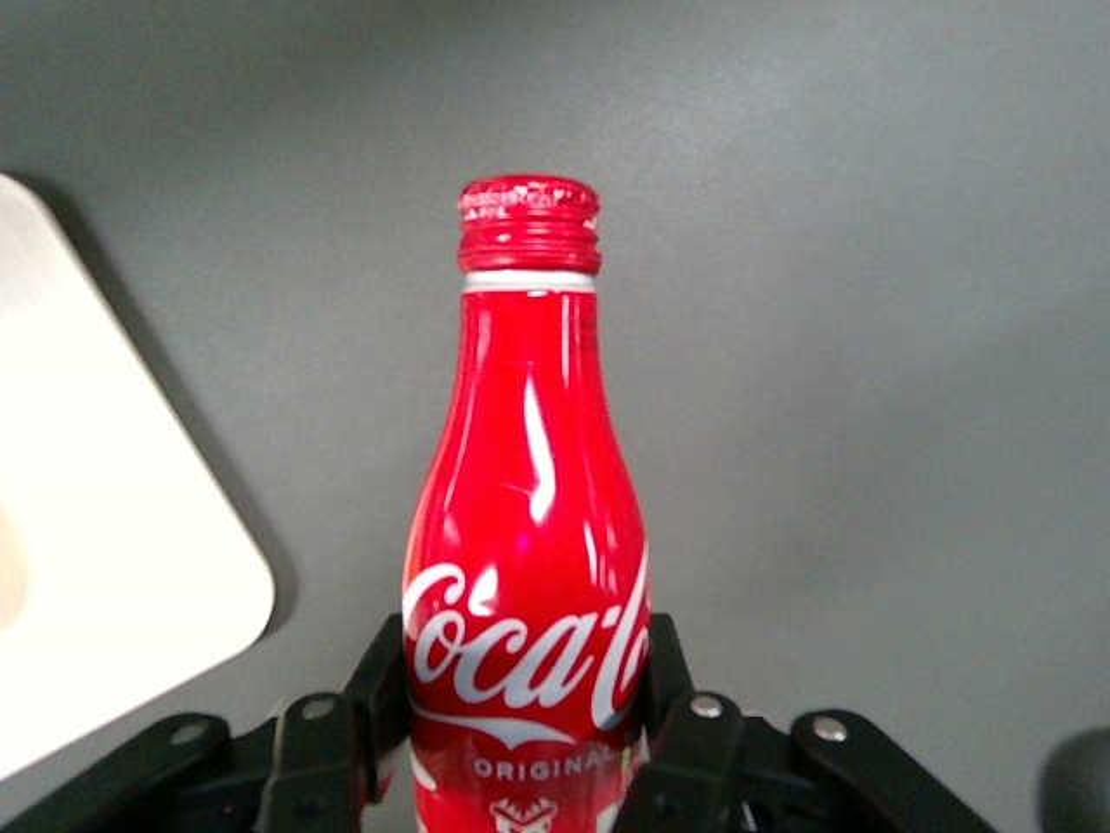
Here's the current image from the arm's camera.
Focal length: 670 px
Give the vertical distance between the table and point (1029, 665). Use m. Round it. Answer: 0.00 m
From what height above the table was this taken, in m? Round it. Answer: 0.34 m
